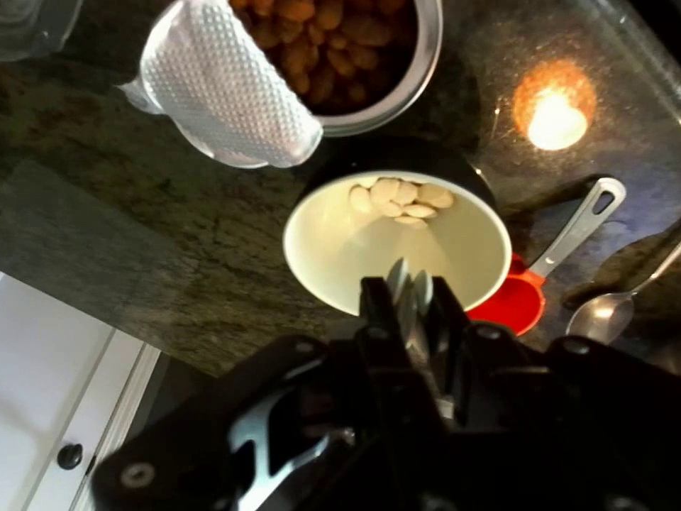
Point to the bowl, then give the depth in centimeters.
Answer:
[359, 244], 31.5 centimeters

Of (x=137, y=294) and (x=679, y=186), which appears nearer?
(x=679, y=186)

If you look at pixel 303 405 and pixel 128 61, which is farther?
pixel 128 61

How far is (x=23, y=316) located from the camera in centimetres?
151.9

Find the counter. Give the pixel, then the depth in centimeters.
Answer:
[189, 234], 38.0 centimeters

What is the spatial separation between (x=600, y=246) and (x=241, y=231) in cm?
23.4

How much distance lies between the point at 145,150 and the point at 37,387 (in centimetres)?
145.4

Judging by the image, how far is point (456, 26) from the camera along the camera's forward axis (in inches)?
9.55

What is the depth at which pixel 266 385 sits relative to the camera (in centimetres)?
10.5

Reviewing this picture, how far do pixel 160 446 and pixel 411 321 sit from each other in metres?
0.094

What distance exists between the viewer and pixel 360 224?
31.4cm

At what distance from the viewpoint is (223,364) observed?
1.743 ft

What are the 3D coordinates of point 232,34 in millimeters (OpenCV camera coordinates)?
(-40, -82, 190)

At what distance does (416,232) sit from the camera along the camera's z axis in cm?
31.4

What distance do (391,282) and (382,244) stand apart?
0.143 m

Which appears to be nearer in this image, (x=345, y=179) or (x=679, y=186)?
(x=345, y=179)

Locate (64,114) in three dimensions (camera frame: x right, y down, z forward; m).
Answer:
(-0.170, -0.087, 0.311)

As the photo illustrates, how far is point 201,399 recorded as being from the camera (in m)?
0.100

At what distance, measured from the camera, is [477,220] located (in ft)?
0.871
